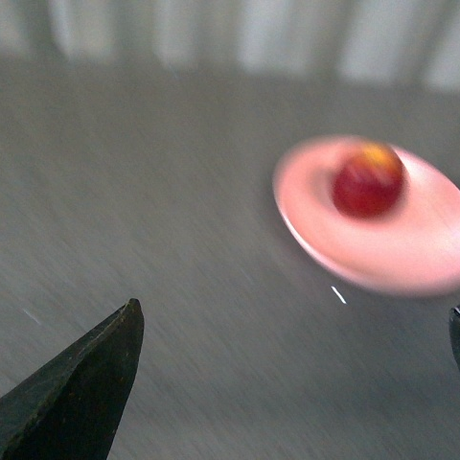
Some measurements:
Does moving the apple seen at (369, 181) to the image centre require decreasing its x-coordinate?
Yes.
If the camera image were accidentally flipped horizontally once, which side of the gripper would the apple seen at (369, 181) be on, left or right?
Left.
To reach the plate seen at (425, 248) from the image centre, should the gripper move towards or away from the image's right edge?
Towards.
